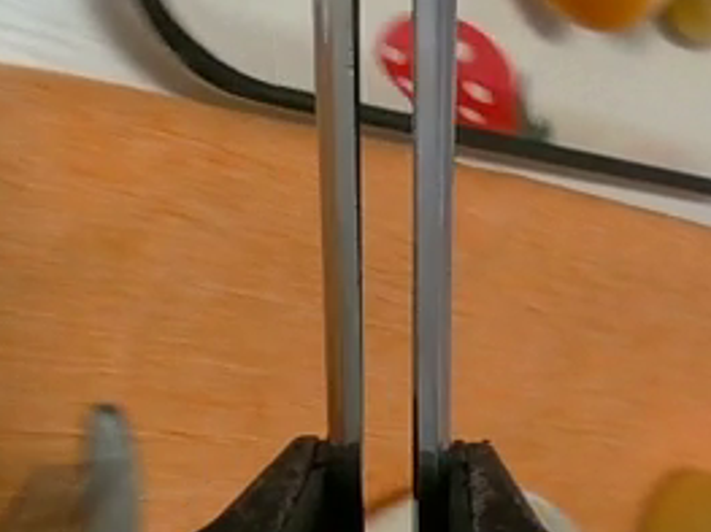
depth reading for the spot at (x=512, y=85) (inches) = 14.6
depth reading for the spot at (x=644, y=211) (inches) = 16.5
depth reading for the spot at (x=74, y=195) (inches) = 10.0
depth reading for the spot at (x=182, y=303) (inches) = 11.0
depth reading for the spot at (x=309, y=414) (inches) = 12.5
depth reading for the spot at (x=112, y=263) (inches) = 10.4
